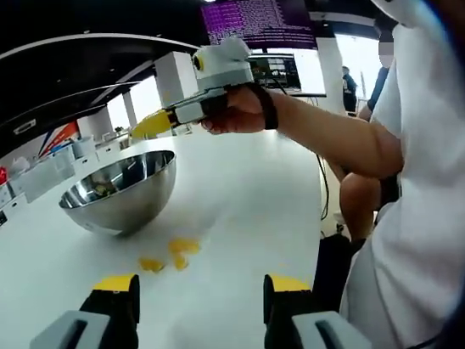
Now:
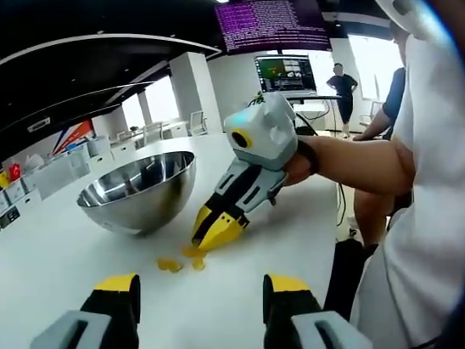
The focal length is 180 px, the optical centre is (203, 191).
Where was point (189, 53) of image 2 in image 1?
[175, 53]
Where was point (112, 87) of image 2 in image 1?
[97, 87]
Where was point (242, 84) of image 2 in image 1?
hidden
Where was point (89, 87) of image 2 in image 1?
[74, 88]
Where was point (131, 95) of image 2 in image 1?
[117, 95]
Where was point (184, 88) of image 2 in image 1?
[169, 88]
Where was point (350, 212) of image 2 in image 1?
[337, 208]
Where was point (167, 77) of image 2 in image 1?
[152, 77]
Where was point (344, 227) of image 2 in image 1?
[330, 222]
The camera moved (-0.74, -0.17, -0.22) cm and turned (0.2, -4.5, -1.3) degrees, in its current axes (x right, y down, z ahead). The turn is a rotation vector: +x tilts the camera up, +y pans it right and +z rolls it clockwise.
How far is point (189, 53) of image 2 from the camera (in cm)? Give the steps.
Match in image 1: (175, 53)
Lens distortion: too large to triangulate
Depth ~ 334.5 cm
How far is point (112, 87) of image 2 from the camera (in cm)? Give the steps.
Match in image 1: (97, 87)
Lens distortion: too large to triangulate
Depth ~ 411.9 cm
